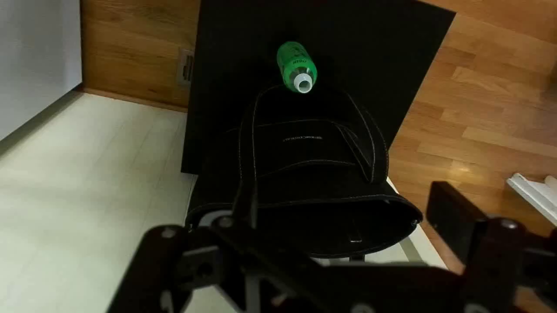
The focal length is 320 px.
Input: What's the z-distance of pixel <478, 197> from the camera? Report lengths in cm.
Output: 163.0
Input: So how far is pixel <92, 223> from pixel <185, 107>? Report lengths in cm.
Output: 65.4
Input: I want to know how far pixel <185, 107> is from the camera. Report lengths in cm.
Output: 125.3
Input: How much farther away does pixel <188, 71> sit than pixel <219, 201>? Report lengths in cm.
Output: 63.0
Input: Camera distance of pixel <11, 94>? Report lengths in cm.
Output: 75.7
Input: So how far is pixel <11, 94> from pixel <478, 197>? Report lengths in cm.
Output: 189.3
Input: From the camera, how far is pixel <363, 53>? Report lengths in cm.
Output: 74.2
Input: Give an estimate of the distance between pixel <219, 201> and pixel <363, 53>. Report lengths in cm.
Output: 47.4
